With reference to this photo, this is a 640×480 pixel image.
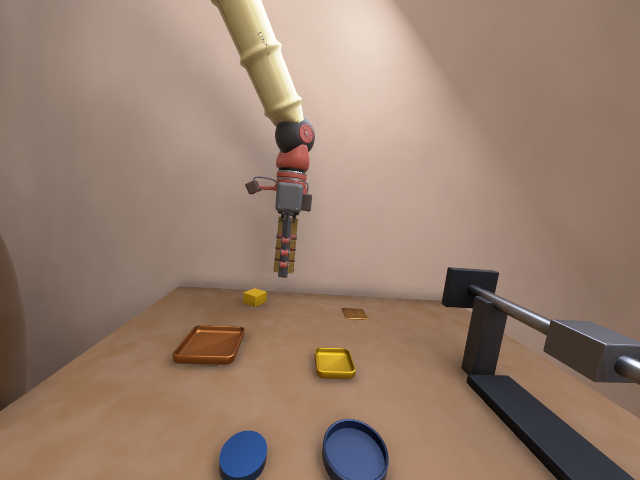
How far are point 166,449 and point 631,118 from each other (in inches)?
50.32

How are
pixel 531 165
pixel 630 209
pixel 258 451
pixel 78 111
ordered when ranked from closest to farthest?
pixel 258 451 → pixel 78 111 → pixel 531 165 → pixel 630 209

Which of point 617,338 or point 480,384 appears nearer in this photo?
point 617,338

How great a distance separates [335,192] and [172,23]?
54.3 cm

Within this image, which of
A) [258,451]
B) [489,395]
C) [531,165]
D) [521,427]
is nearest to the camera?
[258,451]

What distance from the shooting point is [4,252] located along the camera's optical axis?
11.32 inches

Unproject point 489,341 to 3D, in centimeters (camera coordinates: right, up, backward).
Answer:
(26.6, -15.9, -37.5)

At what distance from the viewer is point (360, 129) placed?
24.75 inches

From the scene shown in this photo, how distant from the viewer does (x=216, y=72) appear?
1.896 ft

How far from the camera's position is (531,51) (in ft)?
2.09

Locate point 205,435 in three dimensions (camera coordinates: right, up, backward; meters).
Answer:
(-0.121, -0.207, -0.254)

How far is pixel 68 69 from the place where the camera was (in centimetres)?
54.9

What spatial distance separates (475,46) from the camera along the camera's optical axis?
623 mm

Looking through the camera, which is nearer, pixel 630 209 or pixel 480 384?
pixel 480 384

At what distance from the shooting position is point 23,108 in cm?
55.3

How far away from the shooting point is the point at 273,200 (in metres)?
0.64

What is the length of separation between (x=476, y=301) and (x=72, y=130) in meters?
0.93

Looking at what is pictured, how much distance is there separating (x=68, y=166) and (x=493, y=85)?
3.620 feet

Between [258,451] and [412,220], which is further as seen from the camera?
[412,220]

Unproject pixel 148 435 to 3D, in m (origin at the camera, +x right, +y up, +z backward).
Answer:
(-0.178, -0.203, -0.248)

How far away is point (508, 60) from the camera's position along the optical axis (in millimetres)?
636

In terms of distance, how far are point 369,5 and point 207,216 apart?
0.66m

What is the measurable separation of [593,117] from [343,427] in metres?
1.03
